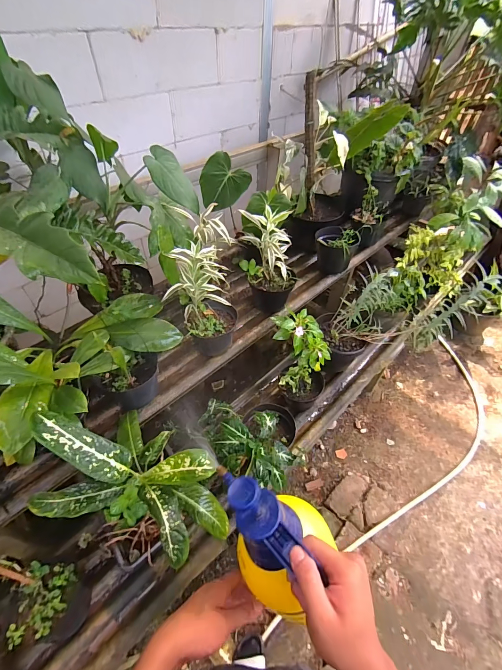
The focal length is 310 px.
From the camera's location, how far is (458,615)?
1.158m

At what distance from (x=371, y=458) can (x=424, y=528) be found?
343 millimetres

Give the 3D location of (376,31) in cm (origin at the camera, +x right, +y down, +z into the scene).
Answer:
(82.4, -199.4, 201.8)

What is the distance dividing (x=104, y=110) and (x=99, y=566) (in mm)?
1630

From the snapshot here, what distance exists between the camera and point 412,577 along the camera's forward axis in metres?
1.241

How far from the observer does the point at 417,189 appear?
1758 mm

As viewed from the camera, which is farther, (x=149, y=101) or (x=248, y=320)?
(x=149, y=101)

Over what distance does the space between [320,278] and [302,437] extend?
67.9 cm

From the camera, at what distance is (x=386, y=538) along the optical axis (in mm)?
1315

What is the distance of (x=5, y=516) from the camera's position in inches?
28.62

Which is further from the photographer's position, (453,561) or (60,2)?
(453,561)

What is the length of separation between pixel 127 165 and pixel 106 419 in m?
1.145

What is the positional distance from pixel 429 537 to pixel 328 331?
99.2cm

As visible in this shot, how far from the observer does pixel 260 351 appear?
2.040 m

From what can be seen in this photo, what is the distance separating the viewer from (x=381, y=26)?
200.5 cm

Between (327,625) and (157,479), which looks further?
(157,479)

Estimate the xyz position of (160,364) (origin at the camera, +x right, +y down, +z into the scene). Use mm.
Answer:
(-304, 101, 1034)

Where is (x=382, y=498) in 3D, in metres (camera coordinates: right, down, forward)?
(0.600, 0.746, 1.401)

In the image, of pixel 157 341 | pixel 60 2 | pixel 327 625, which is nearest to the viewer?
pixel 327 625

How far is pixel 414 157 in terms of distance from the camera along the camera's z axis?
4.598 feet

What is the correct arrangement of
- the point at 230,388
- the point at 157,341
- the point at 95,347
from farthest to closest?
the point at 230,388 → the point at 157,341 → the point at 95,347

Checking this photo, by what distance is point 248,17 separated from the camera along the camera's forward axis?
4.761 ft

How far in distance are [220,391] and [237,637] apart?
1074 millimetres
